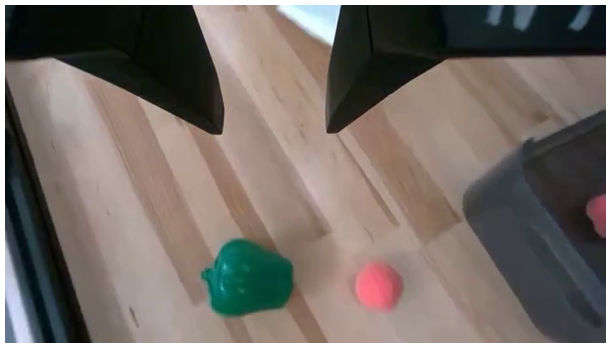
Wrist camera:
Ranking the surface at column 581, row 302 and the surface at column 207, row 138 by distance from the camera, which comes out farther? surface at column 207, row 138
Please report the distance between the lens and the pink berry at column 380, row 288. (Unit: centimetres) 19.8
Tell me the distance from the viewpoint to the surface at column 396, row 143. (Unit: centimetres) 25.6
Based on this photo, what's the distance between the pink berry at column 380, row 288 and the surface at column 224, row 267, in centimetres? 10.1
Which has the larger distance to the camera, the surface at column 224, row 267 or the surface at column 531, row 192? surface at column 224, row 267
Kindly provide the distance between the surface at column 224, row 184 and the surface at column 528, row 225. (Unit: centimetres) 20.3
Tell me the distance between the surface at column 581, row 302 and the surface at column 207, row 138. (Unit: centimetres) 26.3
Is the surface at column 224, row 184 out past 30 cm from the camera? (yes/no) no
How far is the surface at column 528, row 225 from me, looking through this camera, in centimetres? 16.5
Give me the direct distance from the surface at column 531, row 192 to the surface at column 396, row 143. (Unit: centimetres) 11.2
